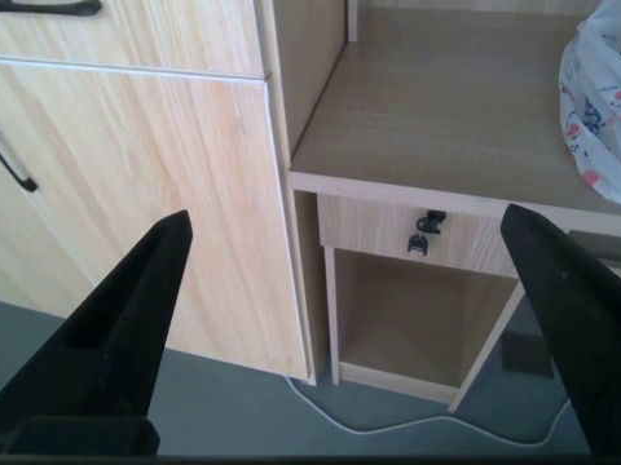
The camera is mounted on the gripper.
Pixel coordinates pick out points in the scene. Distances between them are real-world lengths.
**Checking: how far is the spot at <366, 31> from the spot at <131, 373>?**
69.7 centimetres

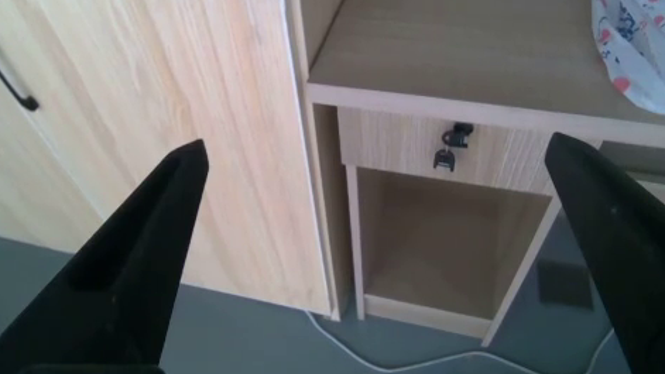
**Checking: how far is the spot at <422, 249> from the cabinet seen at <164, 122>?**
60.6 centimetres

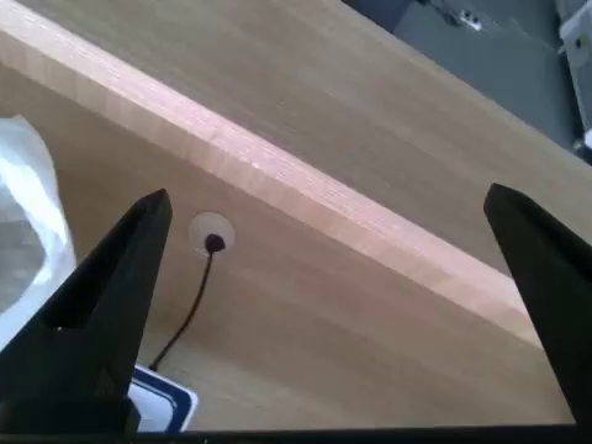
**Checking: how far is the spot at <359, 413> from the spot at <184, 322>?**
22.3 centimetres

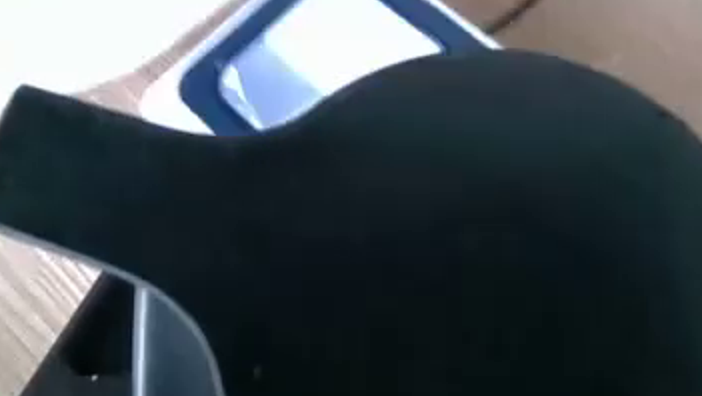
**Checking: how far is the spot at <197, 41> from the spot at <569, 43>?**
17.2 centimetres

